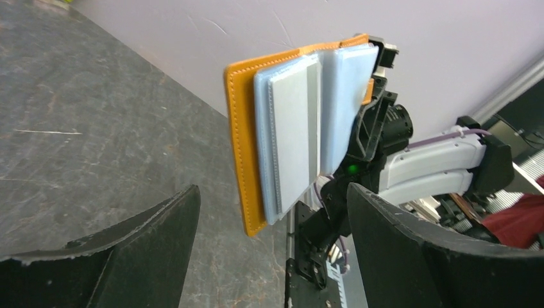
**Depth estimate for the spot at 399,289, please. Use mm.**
Approx. 81 mm

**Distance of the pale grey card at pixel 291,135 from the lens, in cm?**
Approx. 16.5 cm

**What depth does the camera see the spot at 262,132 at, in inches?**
Approx. 5.7 in

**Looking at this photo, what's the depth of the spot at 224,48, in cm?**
Approx. 69.0 cm

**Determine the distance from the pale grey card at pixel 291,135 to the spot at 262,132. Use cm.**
Approx. 2.5 cm

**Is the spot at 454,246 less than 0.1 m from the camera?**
Yes

